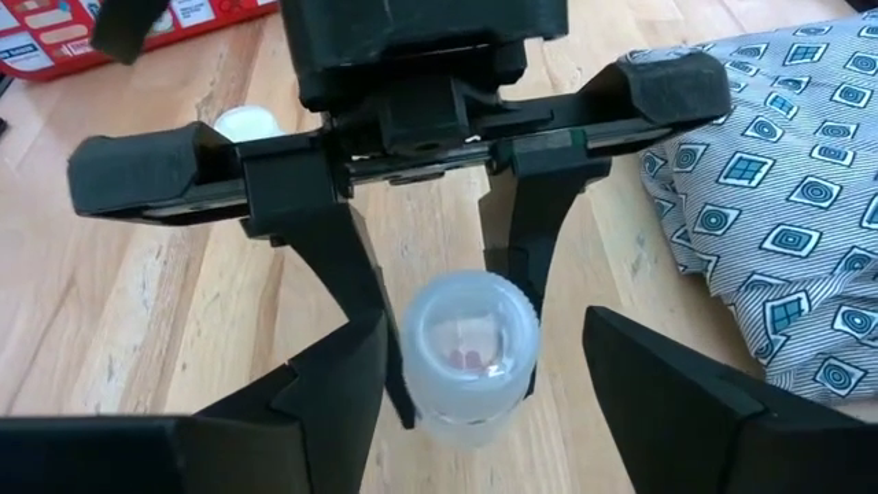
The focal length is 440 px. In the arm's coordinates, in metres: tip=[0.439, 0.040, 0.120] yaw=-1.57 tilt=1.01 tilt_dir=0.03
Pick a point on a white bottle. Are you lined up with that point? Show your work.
White bottle: at (471, 323)
Where the gripper would land if lowered vertically: (483, 325)
Gap right in the picture ≈ -0.003 m
Gap up in the picture ≈ -0.003 m
Picture right, in the arm's axes = (cos(yaw), sin(yaw)) = (cos(-1.57), sin(-1.57)) = (0.001, -1.000)
Picture up, in the arm's axes = (-sin(yaw), cos(yaw)) = (1.000, 0.001)
Move = gap right × picture right + gap up × picture up = -0.003 × (0.001, -1.000) + (-0.003) × (1.000, 0.001) = (-0.003, 0.003) m
Goal = tip + move = (0.439, 0.040) + (-0.003, 0.003) = (0.436, 0.043) m
Length of the move = √((-0.003)² + 0.003²) = 0.004 m
Lined up (within 0.02 m)? 0.004 < 0.02, so yes
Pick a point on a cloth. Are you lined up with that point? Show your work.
Cloth: at (760, 183)
Where the gripper would land if lowered vertically: (483, 325)
Gap right in the picture ≈ 0.144 m
Gap up in the picture ≈ 0.105 m
Picture right, in the arm's axes = (cos(yaw), sin(yaw)) = (cos(-1.57), sin(-1.57)) = (0.001, -1.000)
Picture up, in the arm's axes = (-sin(yaw), cos(yaw)) = (1.000, 0.001)
Move = gap right × picture right + gap up × picture up = 0.144 × (0.001, -1.000) + 0.105 × (1.000, 0.001) = (0.105, -0.144) m
Goal = tip + move = (0.439, 0.040) + (0.105, -0.144) = (0.544, -0.104) m
Length of the move = √(0.105² + (-0.144)²) = 0.178 m
Lined up (within 0.02 m)? 0.178 ≥ 0.02, so no
